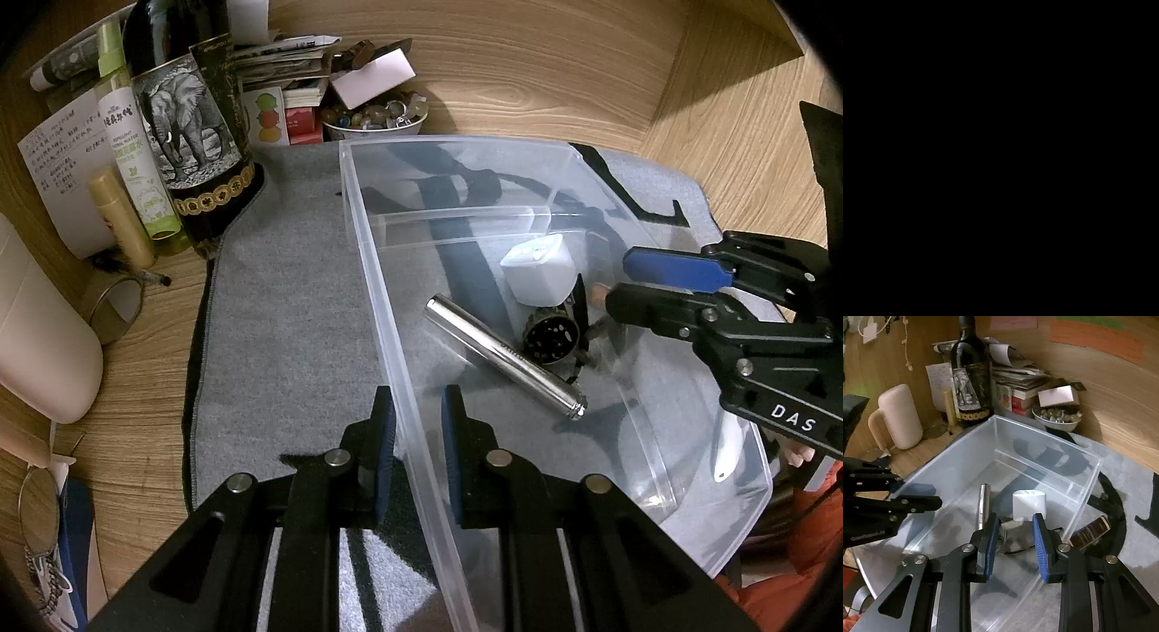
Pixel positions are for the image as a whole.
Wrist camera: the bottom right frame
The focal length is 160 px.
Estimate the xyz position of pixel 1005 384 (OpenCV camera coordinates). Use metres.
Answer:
(0.005, -0.187, 0.290)

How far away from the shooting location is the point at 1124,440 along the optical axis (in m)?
0.279

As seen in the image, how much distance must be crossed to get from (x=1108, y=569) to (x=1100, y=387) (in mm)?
350

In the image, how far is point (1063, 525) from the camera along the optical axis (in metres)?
0.182

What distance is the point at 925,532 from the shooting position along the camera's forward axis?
0.618 ft

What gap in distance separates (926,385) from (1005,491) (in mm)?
365

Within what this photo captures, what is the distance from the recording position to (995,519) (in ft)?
0.359

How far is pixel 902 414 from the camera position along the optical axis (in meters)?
0.284

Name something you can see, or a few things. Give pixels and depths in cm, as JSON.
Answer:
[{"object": "dark striped bar", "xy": [1091, 531], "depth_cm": 16.3}]

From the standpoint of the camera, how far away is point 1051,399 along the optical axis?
0.283 metres

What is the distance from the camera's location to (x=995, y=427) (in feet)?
0.758

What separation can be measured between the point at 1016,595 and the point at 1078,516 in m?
0.108

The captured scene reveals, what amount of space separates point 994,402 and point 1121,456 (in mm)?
297

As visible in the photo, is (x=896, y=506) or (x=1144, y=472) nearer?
(x=896, y=506)

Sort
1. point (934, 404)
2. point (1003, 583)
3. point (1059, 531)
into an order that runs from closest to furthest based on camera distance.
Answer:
point (1003, 583) → point (1059, 531) → point (934, 404)

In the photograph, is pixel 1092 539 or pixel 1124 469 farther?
pixel 1124 469

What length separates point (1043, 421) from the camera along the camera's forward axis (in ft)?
0.964

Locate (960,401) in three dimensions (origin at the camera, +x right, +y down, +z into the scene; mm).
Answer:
(-82, -141, 279)
